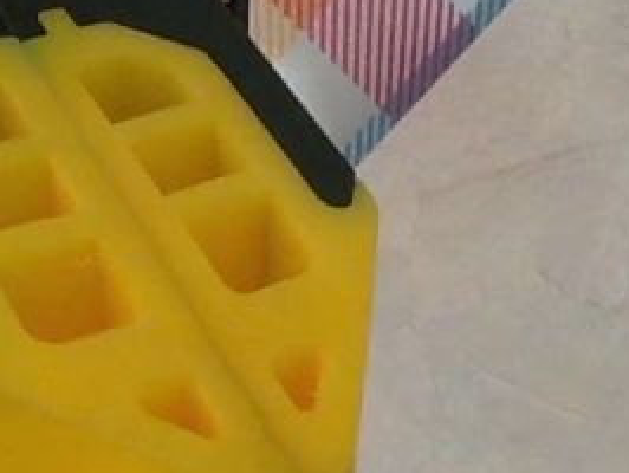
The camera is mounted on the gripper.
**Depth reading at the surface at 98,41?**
10.3 cm

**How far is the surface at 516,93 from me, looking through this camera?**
60.4 cm

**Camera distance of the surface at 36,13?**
10.4 cm

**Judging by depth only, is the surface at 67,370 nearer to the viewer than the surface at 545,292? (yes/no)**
yes

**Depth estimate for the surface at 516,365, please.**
45.5 cm

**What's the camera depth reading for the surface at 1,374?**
7.2 cm

